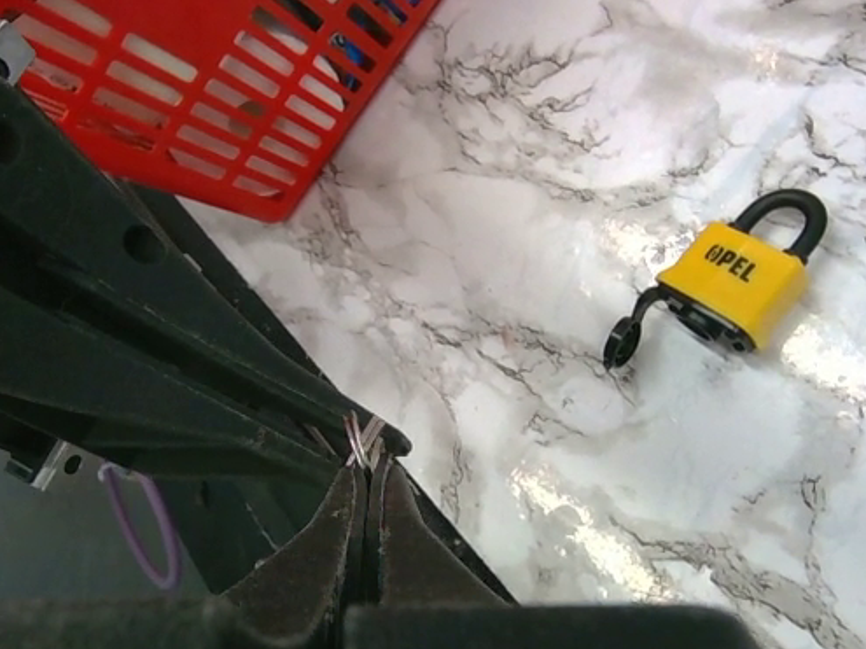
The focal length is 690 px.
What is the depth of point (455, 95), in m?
0.409
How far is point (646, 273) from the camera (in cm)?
31.8
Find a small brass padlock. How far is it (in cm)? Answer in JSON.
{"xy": [732, 287], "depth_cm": 26.6}
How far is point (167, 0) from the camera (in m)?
0.324
